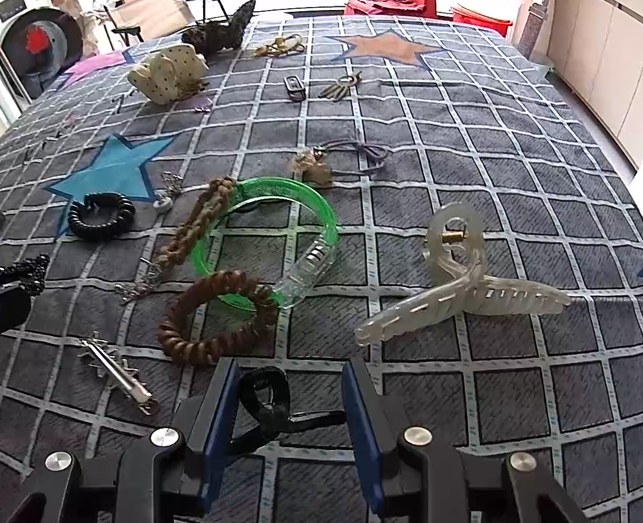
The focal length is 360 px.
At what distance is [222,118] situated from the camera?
0.286m

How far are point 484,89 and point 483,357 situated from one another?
10.92 inches

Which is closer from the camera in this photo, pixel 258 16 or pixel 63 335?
pixel 63 335

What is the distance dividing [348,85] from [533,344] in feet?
0.869

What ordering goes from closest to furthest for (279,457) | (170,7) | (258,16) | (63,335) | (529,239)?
(279,457), (63,335), (529,239), (170,7), (258,16)

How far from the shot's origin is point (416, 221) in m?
0.203

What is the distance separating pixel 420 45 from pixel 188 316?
16.34 inches

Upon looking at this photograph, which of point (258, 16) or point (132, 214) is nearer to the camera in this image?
point (132, 214)

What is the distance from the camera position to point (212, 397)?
0.086 meters

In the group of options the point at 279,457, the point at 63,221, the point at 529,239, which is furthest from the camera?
the point at 63,221

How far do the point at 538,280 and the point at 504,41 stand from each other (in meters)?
0.439

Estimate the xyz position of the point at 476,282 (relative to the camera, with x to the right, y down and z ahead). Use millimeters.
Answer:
(67, 8, 146)

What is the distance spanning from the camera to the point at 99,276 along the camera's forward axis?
0.620ft

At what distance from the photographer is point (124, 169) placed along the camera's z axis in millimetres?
252

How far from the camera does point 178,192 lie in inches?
8.96

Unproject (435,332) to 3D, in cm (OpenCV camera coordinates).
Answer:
(5.4, 3.3, 16.3)

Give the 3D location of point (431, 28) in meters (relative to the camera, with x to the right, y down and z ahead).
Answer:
(0.168, -0.341, 0.436)

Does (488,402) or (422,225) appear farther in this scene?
(422,225)

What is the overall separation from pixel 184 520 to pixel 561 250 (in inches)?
9.62

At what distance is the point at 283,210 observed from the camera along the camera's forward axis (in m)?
0.214

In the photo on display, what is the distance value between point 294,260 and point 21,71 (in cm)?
191.1

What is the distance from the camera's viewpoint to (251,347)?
0.525 ft

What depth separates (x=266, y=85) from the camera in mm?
317
